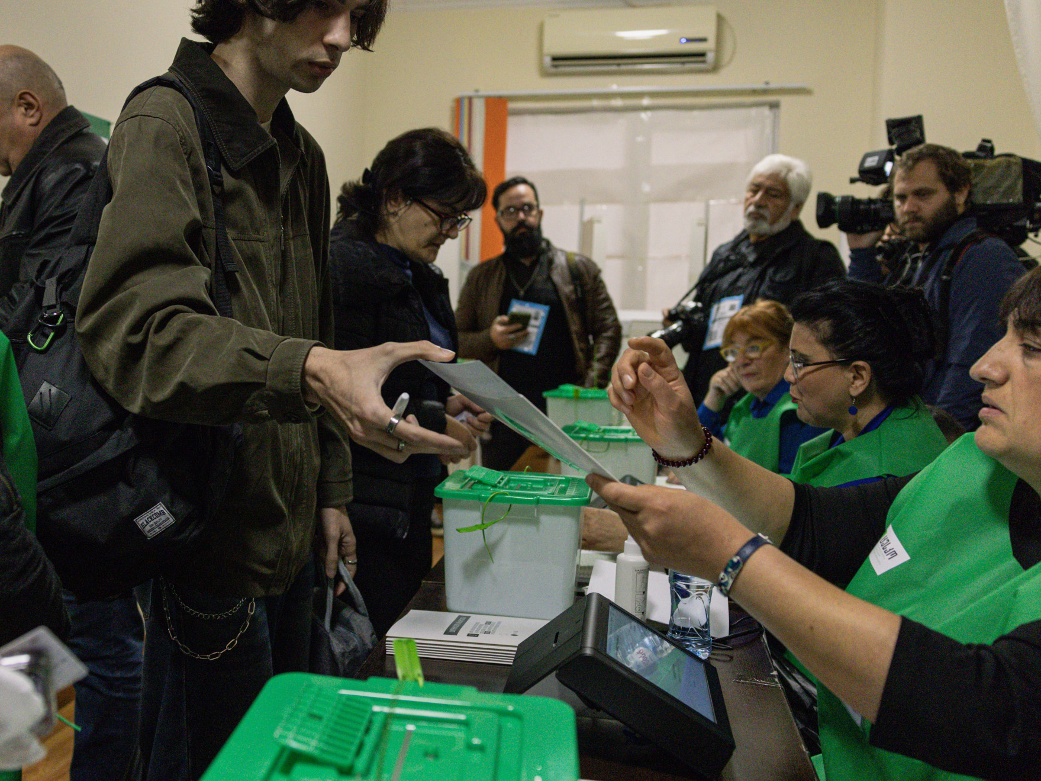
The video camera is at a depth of 2.4 metres.
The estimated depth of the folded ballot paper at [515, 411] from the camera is 1.1 metres.
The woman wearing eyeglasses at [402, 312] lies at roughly 2.0 metres from the camera.
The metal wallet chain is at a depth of 1.3 metres.
